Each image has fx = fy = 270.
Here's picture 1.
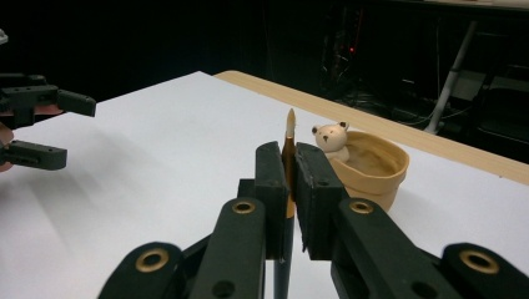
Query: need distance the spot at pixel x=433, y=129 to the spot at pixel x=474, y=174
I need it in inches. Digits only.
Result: 56
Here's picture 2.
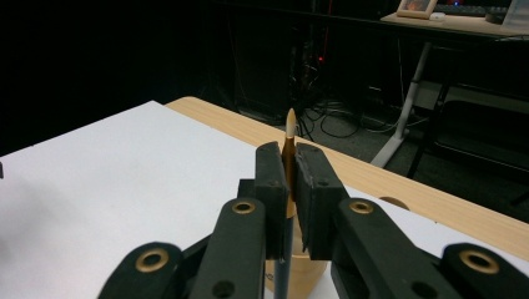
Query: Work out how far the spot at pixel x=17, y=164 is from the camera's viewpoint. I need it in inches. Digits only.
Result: 17
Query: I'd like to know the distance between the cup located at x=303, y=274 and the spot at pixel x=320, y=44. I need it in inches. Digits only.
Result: 78
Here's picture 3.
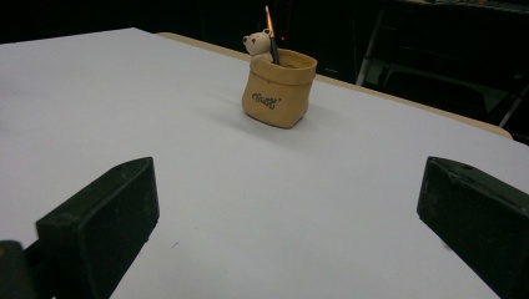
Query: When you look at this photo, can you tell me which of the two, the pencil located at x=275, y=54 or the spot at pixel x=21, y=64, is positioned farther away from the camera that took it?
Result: spot at pixel x=21, y=64
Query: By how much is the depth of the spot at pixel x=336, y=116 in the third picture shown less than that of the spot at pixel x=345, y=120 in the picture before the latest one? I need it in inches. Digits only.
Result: 60
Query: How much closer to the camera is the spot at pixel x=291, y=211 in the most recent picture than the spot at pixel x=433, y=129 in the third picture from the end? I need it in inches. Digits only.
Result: 52
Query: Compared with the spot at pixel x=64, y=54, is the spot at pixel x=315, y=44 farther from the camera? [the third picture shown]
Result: yep
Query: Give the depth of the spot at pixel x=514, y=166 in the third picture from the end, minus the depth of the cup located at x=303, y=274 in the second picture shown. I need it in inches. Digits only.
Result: 6
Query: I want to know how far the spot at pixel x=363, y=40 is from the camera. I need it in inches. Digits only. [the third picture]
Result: 71
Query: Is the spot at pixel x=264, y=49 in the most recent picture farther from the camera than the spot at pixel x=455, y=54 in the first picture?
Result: nope
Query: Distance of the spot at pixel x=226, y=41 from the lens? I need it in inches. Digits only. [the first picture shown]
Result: 62
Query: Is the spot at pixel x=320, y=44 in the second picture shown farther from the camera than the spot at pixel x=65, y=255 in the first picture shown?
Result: yep
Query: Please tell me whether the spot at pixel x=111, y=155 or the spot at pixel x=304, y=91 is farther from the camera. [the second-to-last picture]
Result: spot at pixel x=304, y=91
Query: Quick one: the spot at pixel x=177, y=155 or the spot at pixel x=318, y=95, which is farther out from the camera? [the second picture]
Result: spot at pixel x=318, y=95
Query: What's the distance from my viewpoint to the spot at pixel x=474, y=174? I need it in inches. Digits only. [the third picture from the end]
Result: 13
